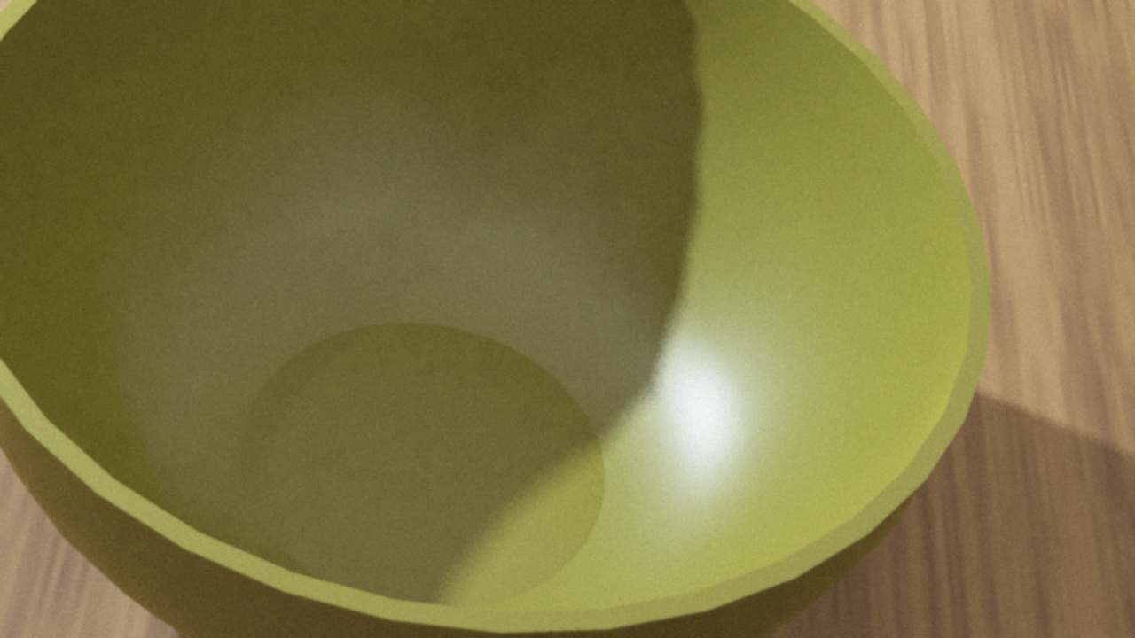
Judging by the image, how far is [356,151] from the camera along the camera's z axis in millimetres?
380

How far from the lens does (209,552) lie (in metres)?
0.262

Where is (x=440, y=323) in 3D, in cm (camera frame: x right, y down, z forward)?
(-2.2, 0.1, 37.9)

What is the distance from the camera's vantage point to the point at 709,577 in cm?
33.7

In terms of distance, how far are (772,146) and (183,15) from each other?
0.101 meters

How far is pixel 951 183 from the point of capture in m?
0.332

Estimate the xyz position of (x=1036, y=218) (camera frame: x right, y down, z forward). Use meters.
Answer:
(0.093, -0.020, 0.431)

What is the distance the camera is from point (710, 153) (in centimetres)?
37.4

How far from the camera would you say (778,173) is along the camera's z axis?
0.367 metres

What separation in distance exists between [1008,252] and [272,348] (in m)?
0.148

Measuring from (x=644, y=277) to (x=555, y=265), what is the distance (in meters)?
0.016

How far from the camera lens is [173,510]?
0.337 m

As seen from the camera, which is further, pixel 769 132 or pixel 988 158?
pixel 988 158

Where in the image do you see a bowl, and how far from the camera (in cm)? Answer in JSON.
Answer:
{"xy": [474, 309], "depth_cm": 38.1}

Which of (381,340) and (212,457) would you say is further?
(381,340)

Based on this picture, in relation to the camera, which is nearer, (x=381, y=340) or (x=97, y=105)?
(x=97, y=105)

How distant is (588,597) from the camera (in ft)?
1.123

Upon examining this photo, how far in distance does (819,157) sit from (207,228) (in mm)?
104
